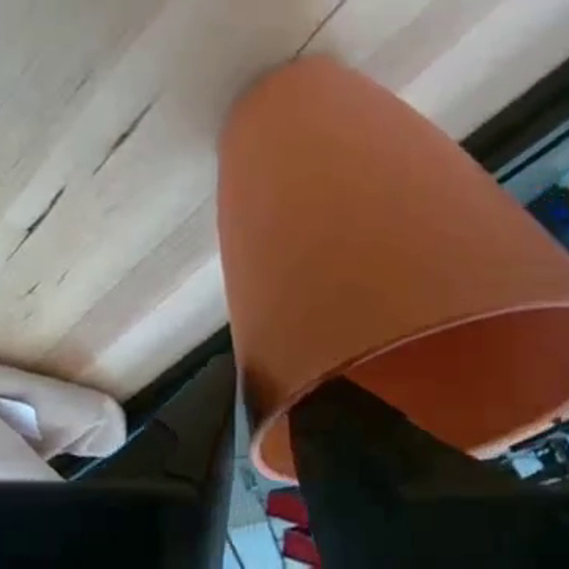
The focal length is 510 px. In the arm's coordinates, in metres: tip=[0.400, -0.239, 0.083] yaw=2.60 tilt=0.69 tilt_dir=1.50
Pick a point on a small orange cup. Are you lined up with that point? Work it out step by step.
Small orange cup: pixel (381, 271)
Spot straight below the gripper: (144, 125)
Offset right in the image ≈ 0.020 m
Offset up in the image ≈ 0.029 m, ignoring height (the point only appears below the landing spot because of the viewpoint)
Image right, in the arm's axes = (cos(yaw), sin(yaw)) = (cos(2.60), sin(2.60)) = (-0.857, 0.516)
Image up, in the arm's axes = (-sin(yaw), cos(yaw)) = (-0.516, -0.857)
Move = offset right × image right + offset up × image up = 0.020 × (-0.857, 0.516) + 0.029 × (-0.516, -0.857) = (-0.032, -0.015) m
Goal = tip + move = (0.400, -0.239) + (-0.032, -0.015) = (0.368, -0.254) m
Length of the move = √((-0.032)² + (-0.015)²) = 0.035 m
Lined up (within 0.02 m)? 0.035 ≥ 0.02, so no
